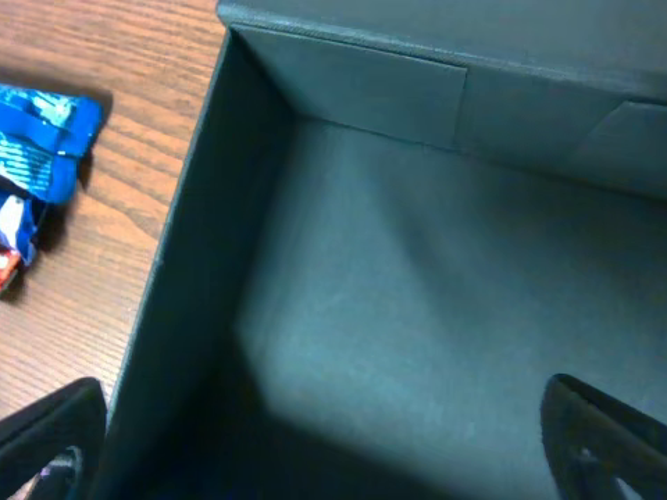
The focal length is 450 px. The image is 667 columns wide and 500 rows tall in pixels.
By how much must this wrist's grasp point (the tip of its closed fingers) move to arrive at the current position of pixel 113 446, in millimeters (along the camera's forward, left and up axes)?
(59, 73, -34)

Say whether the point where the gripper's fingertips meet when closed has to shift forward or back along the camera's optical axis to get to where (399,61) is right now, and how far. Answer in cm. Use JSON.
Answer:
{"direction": "forward", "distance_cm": 4.1}

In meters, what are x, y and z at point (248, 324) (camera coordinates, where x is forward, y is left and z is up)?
(0.215, 0.041, -0.036)

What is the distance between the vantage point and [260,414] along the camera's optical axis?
0.211m

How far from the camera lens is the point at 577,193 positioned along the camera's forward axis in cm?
19.0

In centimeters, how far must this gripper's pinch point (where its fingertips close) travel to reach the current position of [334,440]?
12.0

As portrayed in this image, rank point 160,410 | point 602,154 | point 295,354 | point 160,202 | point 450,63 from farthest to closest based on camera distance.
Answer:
point 160,202, point 295,354, point 160,410, point 602,154, point 450,63

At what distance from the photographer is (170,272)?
15.6 cm

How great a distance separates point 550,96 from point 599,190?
7.8 cm

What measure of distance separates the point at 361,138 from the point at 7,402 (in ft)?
0.788

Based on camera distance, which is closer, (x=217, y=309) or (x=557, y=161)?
(x=557, y=161)

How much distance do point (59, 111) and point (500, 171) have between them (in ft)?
0.722

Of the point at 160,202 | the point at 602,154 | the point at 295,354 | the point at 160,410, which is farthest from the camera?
the point at 160,202

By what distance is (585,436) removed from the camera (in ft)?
0.263

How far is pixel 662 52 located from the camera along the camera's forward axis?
127mm

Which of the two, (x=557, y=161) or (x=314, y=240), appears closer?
(x=557, y=161)

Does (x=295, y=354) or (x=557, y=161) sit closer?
(x=557, y=161)

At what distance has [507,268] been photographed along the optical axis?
19.3 cm

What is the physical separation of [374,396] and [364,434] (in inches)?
0.68

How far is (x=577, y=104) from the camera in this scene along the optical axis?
0.427 feet

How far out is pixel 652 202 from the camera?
0.184 meters

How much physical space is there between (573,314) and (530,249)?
3.1cm

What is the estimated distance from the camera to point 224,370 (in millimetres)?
216

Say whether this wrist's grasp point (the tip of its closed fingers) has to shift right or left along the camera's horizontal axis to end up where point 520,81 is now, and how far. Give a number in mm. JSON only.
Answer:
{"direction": "right", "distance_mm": 56}

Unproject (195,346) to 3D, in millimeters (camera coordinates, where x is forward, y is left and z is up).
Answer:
(188, 58, -41)

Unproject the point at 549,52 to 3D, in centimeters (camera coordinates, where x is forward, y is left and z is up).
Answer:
(12.3, -5.9, 5.4)

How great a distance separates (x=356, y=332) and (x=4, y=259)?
19.4 cm
